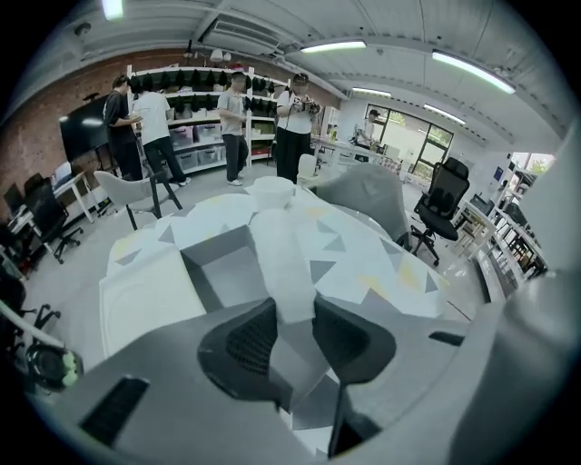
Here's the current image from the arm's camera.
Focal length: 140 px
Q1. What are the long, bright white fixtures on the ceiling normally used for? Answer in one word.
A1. Lighting

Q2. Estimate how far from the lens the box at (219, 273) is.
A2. Measured from the camera, the box at (219, 273) is 22.1 cm away.

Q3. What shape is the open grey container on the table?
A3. It is rectangular.

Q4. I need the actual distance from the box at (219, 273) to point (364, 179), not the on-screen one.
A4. The distance from the box at (219, 273) to point (364, 179) is 77.7 cm.

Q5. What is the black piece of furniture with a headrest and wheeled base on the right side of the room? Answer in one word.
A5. Chair

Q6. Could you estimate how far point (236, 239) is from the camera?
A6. The camera sees point (236, 239) at a depth of 25.3 cm.

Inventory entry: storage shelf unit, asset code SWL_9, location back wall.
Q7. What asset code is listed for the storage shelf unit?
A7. SWL_9

